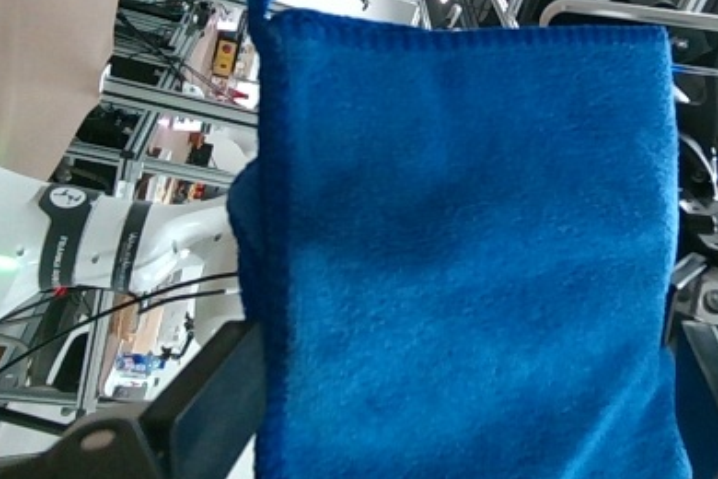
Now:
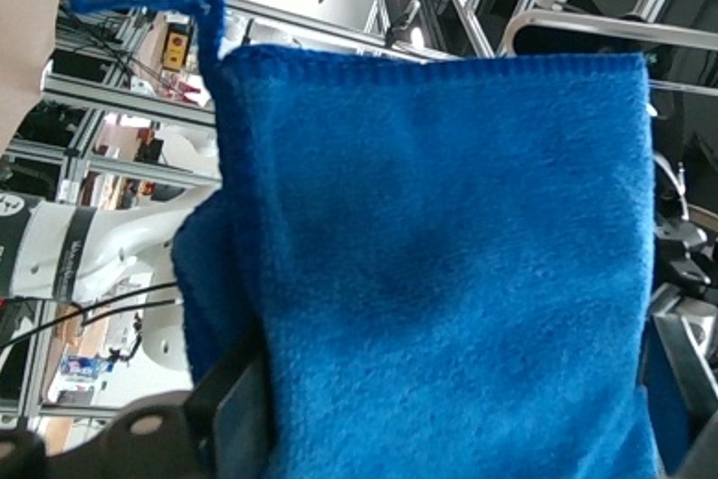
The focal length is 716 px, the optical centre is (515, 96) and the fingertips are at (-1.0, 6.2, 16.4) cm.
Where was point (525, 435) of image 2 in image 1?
[546, 381]
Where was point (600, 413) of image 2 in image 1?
[622, 367]
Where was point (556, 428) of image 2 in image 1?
[578, 377]
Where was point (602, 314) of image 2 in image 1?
[626, 272]
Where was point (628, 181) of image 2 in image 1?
[651, 147]
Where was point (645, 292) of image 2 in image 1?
[669, 255]
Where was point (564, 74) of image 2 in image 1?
[586, 44]
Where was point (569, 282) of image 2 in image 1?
[594, 240]
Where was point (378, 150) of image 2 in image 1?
[406, 108]
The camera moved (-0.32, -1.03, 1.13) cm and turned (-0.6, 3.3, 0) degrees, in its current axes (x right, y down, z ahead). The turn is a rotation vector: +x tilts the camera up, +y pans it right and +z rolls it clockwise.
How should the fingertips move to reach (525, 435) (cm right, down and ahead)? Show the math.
Match in image 1: (546, 381)
Lens distortion: small
Without the rotation = (546, 381) rotated by (0.6, -3.3, 0) degrees = (505, 372)
Disparity in y = 372 − 435 = -63 px
Pixels from centre = 372 − 96 = 276 px
Depth = (focal length × move down − pixels from centre × move ahead) / disparity = (716 × (-1.03) − 276 × 1.13) / (-63) = (-737.48 − 311.88) / (-63) = -1049.36 / (-63) = 16.7 cm
Right of the camera = (x − centre x) × depth / focal length = (525 − 515) × 16.7 / 716 = 0.2 cm
Down from the camera = (y − centre y) × depth / focal length = (435 − 96) × 16.7 / 716 = 7.9 cm
Offset = (right, down, depth) − fingertips = (0.2, 7.9, 16.7) − (-1.0, 6.2, 16.4) = (1.2, 1.7, 0.3) cm
Between the fingers? maybe
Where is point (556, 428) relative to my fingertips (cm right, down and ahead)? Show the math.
Match in image 1: (578, 377)
Lens distortion: small
Without the rotation = (578, 377) rotated by (0.6, -3.3, 0) degrees = (536, 367)
Disparity in y = 367 − 428 = -61 px
Pixels from centre = 367 − 96 = 271 px
Depth = (focal length × move down − pixels from centre × move ahead) / disparity = (716 × (-1.03) − 271 × 1.13) / (-61) = (-737.48 − 306.23) / (-61) = -1043.71 / (-61) = 17.1 cm
Right of the camera = (x − centre x) × depth / focal length = (556 − 515) × 17.1 / 716 = 1.0 cm
Down from the camera = (y − centre y) × depth / focal length = (428 − 96) × 17.1 / 716 = 7.9 cm
Offset = (right, down, depth) − fingertips = (1.0, 7.9, 17.1) − (-1.0, 6.2, 16.4) = (2.0, 1.7, 0.7) cm
Between the fingers? maybe
